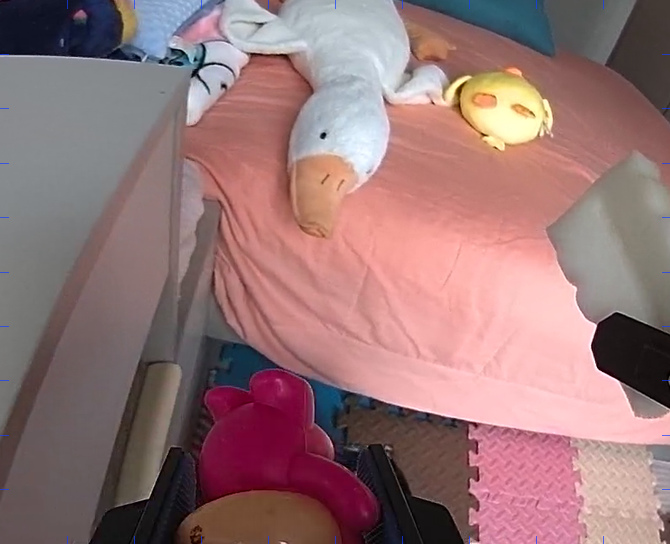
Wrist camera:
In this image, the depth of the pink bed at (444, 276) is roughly 78.1 centimetres.
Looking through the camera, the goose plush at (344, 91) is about 74.1 centimetres away.
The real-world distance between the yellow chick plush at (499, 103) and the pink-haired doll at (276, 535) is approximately 100.5 centimetres.
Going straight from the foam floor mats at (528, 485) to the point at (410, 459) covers 28.3 centimetres.
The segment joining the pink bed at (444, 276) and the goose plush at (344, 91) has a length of 31.3 centimetres.
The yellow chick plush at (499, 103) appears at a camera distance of 94.9 centimetres.
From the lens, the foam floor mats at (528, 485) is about 98.6 centimetres away.
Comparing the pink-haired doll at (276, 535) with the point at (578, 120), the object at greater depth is the point at (578, 120).
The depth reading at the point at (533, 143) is 105.5 centimetres.
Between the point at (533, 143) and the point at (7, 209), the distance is 107.0 centimetres.
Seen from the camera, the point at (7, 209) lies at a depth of 18.7 centimetres.
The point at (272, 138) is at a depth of 75.3 centimetres.
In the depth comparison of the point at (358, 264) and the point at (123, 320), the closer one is the point at (123, 320).
